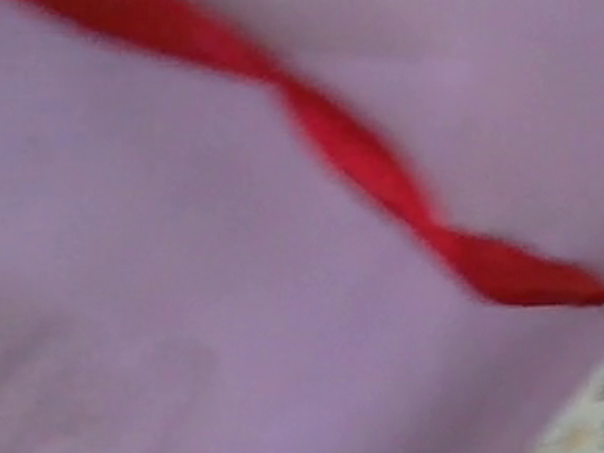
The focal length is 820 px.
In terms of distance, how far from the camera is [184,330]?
0.674ft

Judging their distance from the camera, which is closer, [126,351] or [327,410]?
[126,351]

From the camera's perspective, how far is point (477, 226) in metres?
0.22

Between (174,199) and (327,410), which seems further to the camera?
(327,410)

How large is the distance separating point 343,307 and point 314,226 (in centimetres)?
2.4

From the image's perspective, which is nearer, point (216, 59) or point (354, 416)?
point (216, 59)

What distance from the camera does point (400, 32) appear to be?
20.0 centimetres

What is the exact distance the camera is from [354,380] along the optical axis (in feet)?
0.73

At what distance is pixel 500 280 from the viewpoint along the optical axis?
0.22 meters

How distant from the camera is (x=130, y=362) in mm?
203

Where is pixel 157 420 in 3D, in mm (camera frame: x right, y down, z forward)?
(-36, 49, 209)

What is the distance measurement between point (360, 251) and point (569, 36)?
0.248ft

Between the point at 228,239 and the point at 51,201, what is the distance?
0.133ft

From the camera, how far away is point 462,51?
20.2cm

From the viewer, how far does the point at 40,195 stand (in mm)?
196

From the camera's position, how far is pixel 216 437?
219mm

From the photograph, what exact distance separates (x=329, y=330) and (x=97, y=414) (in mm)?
61

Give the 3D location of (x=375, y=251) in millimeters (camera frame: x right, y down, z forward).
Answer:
(19, 7, 212)

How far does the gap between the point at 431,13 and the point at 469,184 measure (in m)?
0.04

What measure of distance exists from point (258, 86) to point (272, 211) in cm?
3.0

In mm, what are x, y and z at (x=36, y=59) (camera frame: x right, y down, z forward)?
(-56, -35, 191)
